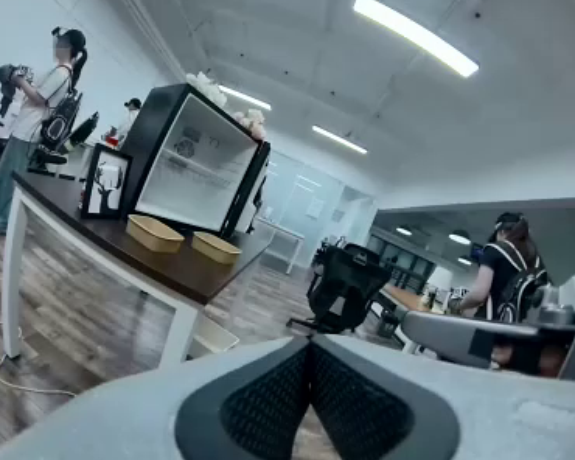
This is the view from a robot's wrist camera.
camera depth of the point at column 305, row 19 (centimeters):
273.2
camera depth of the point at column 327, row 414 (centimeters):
8.3
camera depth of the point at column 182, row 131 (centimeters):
92.4
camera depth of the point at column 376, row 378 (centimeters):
6.2
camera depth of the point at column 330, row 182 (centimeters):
495.4
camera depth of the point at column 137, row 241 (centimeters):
60.0
